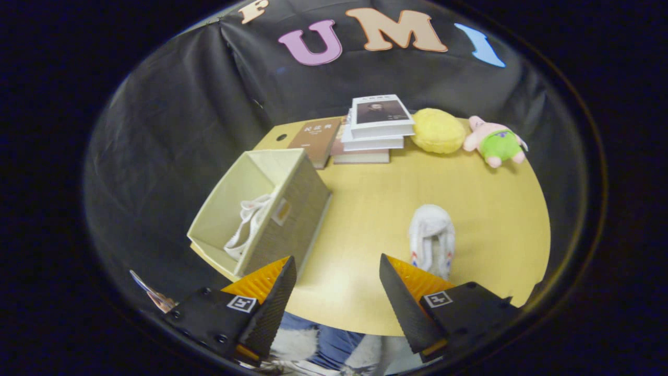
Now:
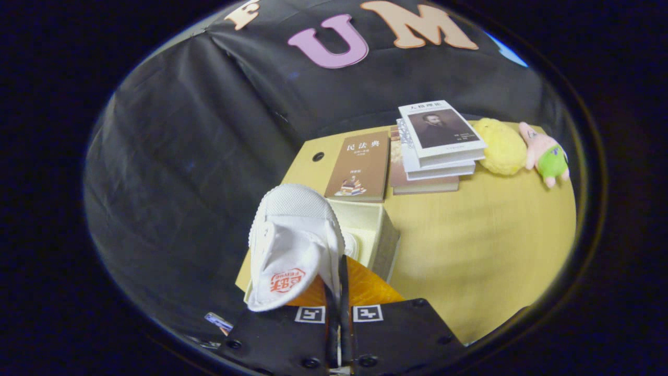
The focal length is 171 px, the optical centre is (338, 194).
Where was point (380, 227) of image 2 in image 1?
[294, 168]
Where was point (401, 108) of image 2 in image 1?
[354, 99]
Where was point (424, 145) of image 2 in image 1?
[358, 122]
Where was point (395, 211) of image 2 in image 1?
[330, 176]
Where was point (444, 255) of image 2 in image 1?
[368, 213]
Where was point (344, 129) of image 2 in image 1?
[310, 117]
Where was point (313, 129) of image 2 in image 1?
[284, 116]
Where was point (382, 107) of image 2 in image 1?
[346, 101]
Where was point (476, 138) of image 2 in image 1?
[406, 118]
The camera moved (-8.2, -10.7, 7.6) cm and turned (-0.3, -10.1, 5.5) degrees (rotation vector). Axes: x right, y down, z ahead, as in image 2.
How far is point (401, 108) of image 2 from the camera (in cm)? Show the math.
Match in image 1: (354, 99)
Lens distortion: too large to triangulate
Depth ≈ 47.7 cm
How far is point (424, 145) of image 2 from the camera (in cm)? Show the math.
Match in image 1: (358, 122)
Lens distortion: too large to triangulate
Depth ≈ 33.3 cm
